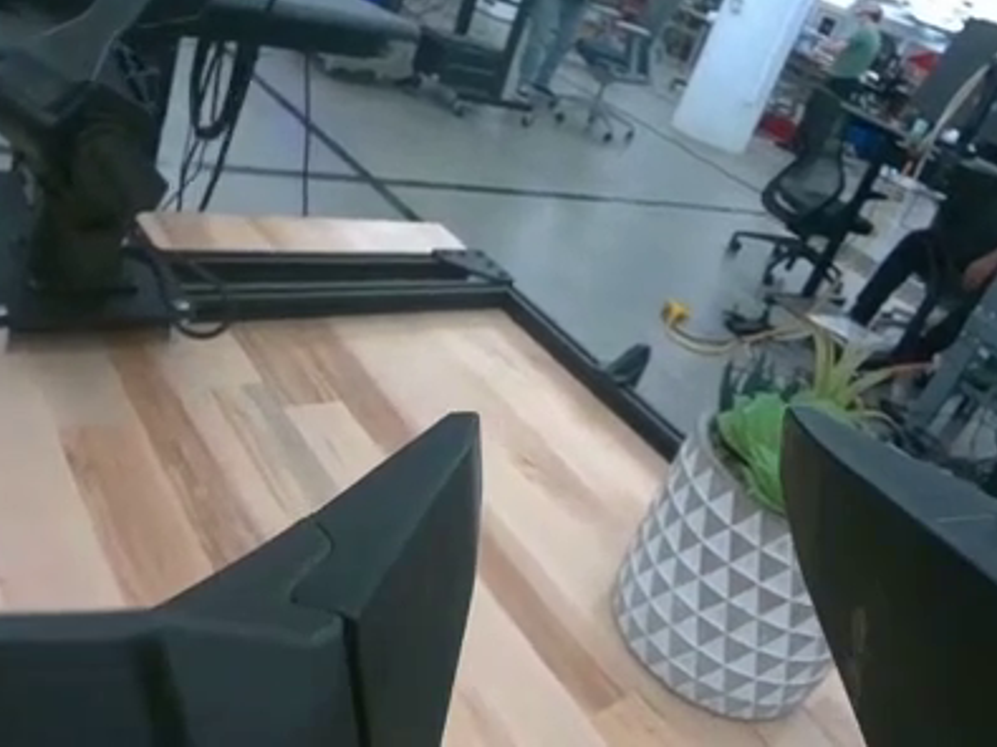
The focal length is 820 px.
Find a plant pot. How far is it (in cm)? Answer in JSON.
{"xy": [713, 599], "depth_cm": 42.1}
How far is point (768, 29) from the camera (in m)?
5.58
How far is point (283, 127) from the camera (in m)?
3.72
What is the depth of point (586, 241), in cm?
383.0
